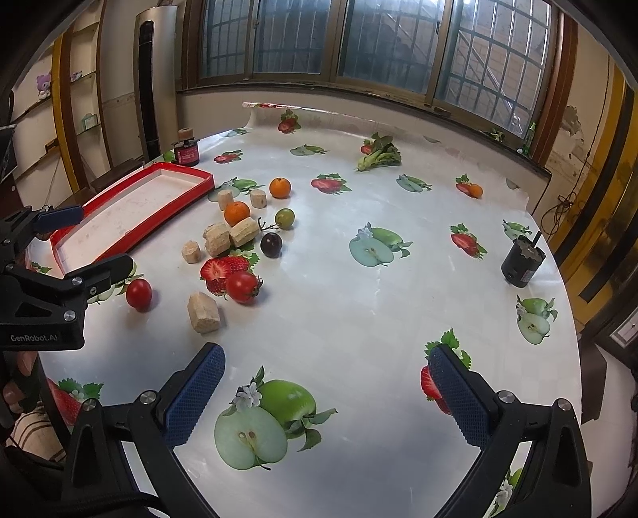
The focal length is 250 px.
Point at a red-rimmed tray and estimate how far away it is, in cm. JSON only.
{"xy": [144, 200], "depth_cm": 35.1}
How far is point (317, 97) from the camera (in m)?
1.190
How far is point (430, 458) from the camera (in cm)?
15.2
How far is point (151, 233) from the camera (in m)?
0.298
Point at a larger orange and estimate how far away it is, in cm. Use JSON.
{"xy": [238, 211], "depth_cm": 30.6}
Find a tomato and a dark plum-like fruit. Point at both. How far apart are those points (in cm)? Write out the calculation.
Tomato: at (242, 286), depth ≈ 22.8 cm
Dark plum-like fruit: at (271, 243), depth ≈ 27.8 cm
Offset across the image ≈ 5.1 cm
Depth offset = 27.8 - 22.8 = 5.0 cm
Straight-line distance = √(offset across the image² + depth offset²) = √(5.1² + 5.0²) = 7.1 cm
